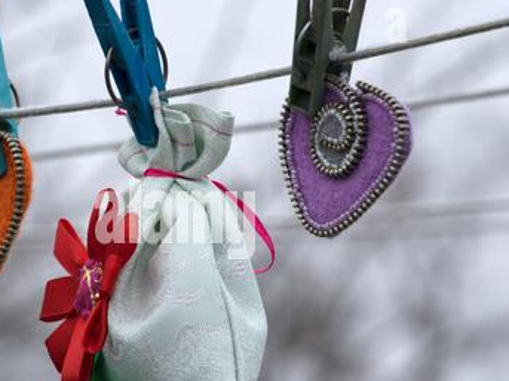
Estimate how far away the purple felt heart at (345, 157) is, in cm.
72.8
